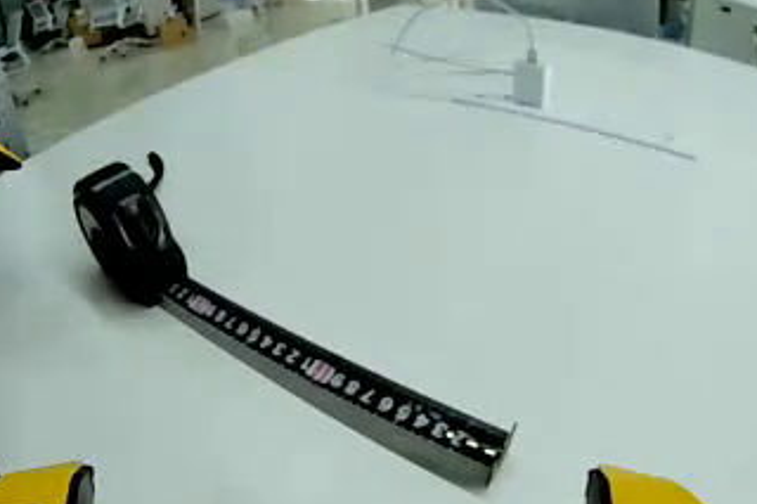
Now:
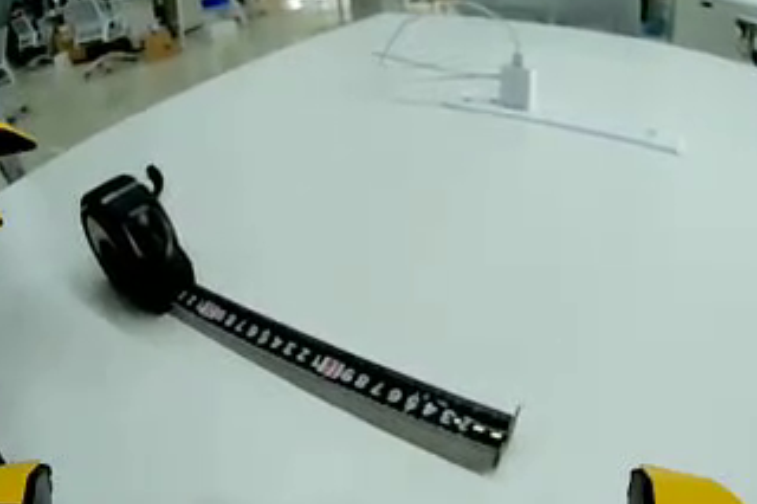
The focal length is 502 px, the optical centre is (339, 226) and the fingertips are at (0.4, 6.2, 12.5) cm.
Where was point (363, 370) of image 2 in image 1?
[354, 376]
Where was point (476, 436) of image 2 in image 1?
[469, 452]
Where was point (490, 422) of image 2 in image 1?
[484, 438]
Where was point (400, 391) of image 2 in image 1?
[392, 400]
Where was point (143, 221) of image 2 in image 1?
[133, 210]
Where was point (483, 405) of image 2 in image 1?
[478, 420]
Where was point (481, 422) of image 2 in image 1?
[474, 437]
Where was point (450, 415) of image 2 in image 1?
[443, 428]
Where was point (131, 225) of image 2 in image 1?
[121, 215]
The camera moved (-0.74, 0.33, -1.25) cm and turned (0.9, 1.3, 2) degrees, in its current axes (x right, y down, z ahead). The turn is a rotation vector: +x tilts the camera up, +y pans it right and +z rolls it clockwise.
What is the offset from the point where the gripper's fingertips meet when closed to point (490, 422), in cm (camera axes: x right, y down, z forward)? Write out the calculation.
Same point in image 1: (484, 438)
Lens distortion: too large to triangulate
Depth by eye ≈ 21.8 cm
Right of the camera ≈ 7.2 cm
Down from the camera ≈ 9.3 cm
Offset = (right, down, depth) - fingertips = (7.2, 9.3, 21.8) - (0.4, 6.2, 12.5) = (6.8, 3.1, 9.3) cm
Between the fingers? no
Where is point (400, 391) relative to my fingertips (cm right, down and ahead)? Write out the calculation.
Same point in image 1: (392, 400)
Lens distortion: small
With the camera's turn undone = (392, 400) rotated by (-0.9, -1.3, -2) degrees = (387, 407)
Parallax in y = 407 - 391 = 16 px
Pixels from centre = 407 - 226 = 181 px
Depth = (focal length · move down - pixels from centre · move ahead) / parallax = (502 · 0.33 - 181 · (-1.25)) / 16 = (165.66 - (-226.25)) / 16 = 391.91 / 16 = 24.5 cm
Right of the camera ≈ 3.1 cm
Down from the camera ≈ 8.4 cm
Offset = (right, down, depth) - fingertips = (3.1, 8.4, 24.5) - (0.4, 6.2, 12.5) = (2.7, 2.2, 12.0) cm
Between the fingers? no
